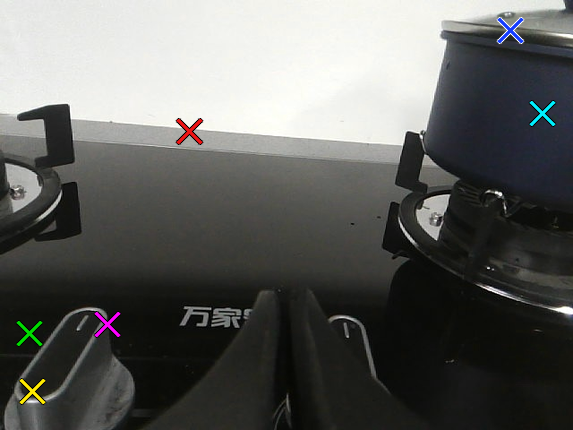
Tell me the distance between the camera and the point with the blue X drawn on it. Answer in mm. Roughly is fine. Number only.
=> 237
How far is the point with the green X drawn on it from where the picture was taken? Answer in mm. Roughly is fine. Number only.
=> 218
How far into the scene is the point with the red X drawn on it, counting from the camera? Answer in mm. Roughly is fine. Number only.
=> 552
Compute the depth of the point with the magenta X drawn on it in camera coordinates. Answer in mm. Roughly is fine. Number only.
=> 166
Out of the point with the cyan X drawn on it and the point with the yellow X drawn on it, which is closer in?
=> point with the yellow X drawn on it
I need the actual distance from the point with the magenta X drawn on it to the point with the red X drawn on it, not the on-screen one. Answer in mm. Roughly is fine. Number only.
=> 411
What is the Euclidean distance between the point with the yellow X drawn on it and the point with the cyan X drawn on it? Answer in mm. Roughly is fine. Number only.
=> 258
